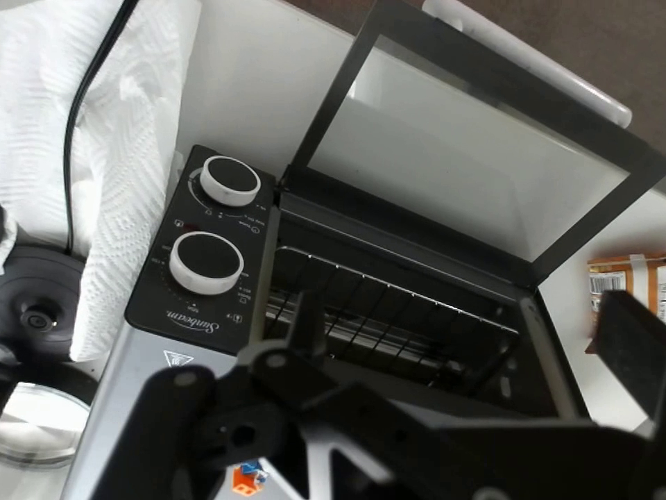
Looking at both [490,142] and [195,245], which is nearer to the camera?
[195,245]

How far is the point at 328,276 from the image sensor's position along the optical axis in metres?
0.448

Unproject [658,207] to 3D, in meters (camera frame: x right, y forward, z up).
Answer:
(0.323, 0.486, 0.042)

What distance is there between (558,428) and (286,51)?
372mm

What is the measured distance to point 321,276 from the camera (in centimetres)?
44.8

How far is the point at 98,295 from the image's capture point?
1.331 feet

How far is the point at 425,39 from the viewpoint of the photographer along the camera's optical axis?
343 millimetres

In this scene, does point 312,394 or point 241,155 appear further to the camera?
point 241,155

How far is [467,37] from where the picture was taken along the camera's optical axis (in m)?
0.338

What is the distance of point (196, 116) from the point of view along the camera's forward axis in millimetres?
432

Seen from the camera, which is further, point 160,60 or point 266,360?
point 160,60

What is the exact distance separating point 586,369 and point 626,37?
0.875m

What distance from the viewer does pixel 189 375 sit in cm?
10.9

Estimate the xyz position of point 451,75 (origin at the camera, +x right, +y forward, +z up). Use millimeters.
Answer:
(86, 362, 126)

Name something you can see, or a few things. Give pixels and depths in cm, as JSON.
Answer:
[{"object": "oven", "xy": [403, 237], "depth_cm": 46.6}]

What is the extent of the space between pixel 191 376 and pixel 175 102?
30.6 cm

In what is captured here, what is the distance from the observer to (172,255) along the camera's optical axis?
31.0 cm

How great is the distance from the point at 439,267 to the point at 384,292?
56mm
